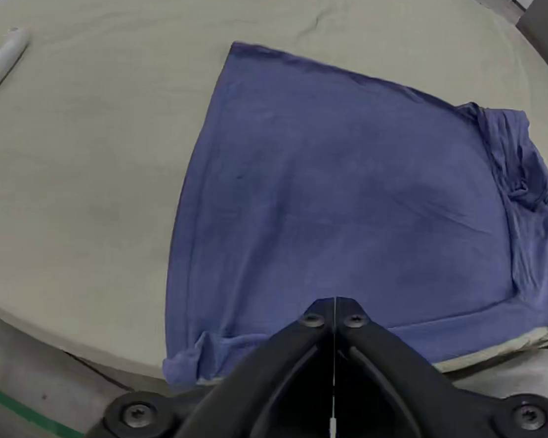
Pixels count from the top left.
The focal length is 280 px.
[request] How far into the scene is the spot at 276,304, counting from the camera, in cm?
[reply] 23.5 centimetres
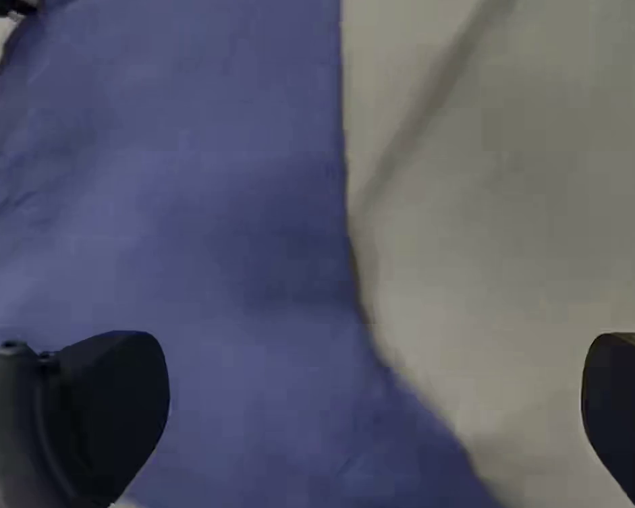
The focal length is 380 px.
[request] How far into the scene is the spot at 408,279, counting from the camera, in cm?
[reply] 14.9 centimetres
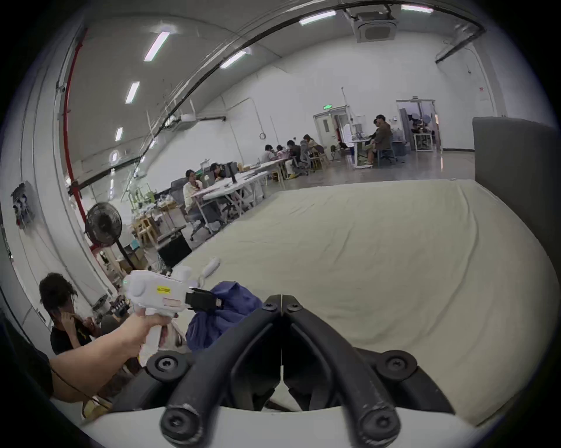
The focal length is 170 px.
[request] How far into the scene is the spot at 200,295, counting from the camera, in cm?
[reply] 31.6 centimetres
